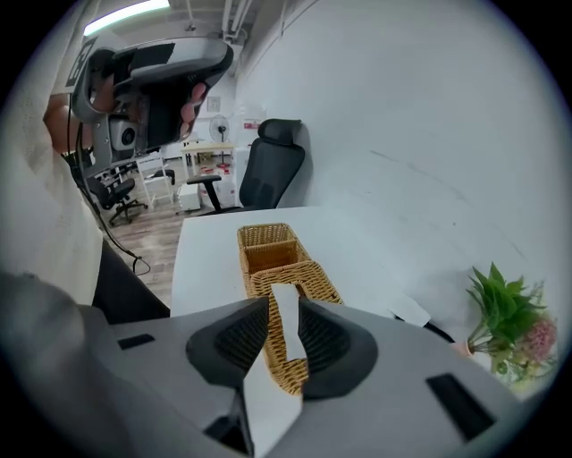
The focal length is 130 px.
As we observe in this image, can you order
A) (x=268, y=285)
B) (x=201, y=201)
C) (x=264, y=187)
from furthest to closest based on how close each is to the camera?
(x=201, y=201)
(x=264, y=187)
(x=268, y=285)

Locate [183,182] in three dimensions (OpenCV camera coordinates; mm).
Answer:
(-2220, -1081, 2455)

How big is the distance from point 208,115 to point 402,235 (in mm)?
5259

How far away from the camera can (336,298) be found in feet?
0.628

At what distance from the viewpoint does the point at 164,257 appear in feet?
3.585

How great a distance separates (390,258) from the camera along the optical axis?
0.363 meters

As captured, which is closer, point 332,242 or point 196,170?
point 332,242

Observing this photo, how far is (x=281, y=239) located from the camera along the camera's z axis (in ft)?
1.158

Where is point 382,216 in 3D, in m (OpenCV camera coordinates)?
(0.310, -0.049, 0.378)

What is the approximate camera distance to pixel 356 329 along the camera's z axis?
5.8cm

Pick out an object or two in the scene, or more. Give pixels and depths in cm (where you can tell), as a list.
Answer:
- potted plant (506, 313)
- black chair (273, 170): 79.0 cm

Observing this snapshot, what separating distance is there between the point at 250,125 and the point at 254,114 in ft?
0.403

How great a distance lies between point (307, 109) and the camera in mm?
589

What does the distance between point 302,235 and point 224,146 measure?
2297mm

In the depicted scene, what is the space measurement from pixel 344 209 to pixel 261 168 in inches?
24.98

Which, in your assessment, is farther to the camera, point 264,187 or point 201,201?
point 201,201

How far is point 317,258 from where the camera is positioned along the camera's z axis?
38.2 cm

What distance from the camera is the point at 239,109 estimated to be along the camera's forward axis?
101.4 cm
